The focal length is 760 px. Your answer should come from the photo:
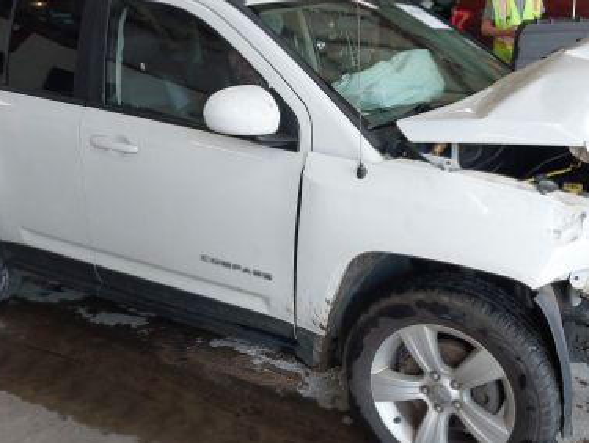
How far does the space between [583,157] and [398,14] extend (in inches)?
58.2

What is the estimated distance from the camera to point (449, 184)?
2427 mm

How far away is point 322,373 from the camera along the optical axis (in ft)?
11.7

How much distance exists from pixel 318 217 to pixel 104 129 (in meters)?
1.09

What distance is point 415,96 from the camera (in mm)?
3074

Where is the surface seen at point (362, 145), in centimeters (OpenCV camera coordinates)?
(23, -26, 258)

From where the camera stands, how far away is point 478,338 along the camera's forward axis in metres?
2.46

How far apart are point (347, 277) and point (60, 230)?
1549 millimetres

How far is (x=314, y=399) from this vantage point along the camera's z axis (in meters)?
3.34

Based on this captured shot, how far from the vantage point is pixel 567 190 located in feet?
8.34

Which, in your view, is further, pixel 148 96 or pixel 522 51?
pixel 522 51

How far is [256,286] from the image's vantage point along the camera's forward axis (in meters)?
2.92

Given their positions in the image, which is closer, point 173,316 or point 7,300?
point 173,316

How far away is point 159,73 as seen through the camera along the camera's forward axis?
312cm

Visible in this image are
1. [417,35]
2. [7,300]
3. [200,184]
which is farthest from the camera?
[7,300]

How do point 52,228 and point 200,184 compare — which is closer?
point 200,184

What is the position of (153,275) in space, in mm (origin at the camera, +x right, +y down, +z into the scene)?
(-603, 231, 3266)

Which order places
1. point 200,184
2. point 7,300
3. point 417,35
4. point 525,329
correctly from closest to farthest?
point 525,329 → point 200,184 → point 417,35 → point 7,300

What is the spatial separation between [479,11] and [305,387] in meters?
6.78

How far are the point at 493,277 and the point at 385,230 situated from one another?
401 millimetres

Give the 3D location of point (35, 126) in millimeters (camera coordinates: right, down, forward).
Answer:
(-1168, -429, 3455)

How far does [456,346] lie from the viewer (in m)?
2.62

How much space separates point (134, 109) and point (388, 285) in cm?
129
